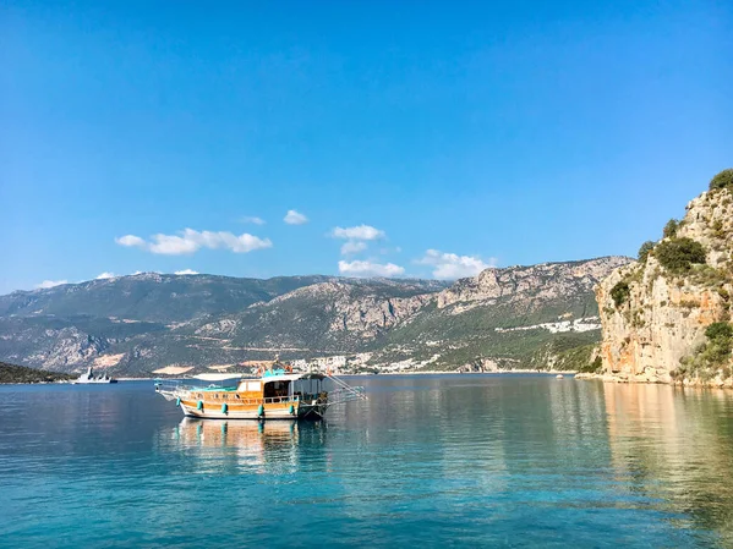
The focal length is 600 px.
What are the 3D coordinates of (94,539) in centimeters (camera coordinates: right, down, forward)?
(-964, 944, 2114)

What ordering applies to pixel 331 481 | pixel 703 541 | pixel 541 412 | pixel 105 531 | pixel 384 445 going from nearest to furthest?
pixel 703 541
pixel 105 531
pixel 331 481
pixel 384 445
pixel 541 412

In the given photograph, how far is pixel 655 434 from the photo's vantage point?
42264mm

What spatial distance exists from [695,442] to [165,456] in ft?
113

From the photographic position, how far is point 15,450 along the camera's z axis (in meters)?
44.9

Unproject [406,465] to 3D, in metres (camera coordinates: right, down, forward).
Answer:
(2.25, 10.67, 33.24)

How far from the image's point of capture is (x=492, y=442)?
41.3 metres

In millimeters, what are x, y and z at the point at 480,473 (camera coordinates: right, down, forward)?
(5732, 10070, 30030)

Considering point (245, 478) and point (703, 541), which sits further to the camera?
point (245, 478)

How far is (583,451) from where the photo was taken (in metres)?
35.9

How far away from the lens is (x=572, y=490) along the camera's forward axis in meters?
25.8

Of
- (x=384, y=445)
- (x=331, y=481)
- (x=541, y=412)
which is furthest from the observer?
(x=541, y=412)

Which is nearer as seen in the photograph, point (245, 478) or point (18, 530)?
point (18, 530)

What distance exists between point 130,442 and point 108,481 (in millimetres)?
18003

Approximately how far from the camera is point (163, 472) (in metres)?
33.6

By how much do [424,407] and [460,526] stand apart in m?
55.5

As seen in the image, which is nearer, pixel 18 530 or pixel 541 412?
pixel 18 530

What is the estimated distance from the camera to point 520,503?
24.0 metres

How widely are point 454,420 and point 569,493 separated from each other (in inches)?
1307

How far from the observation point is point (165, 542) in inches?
811

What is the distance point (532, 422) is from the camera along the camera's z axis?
5363 cm

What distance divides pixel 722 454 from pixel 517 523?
18.6 metres

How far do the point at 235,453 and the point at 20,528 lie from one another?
62.5 ft
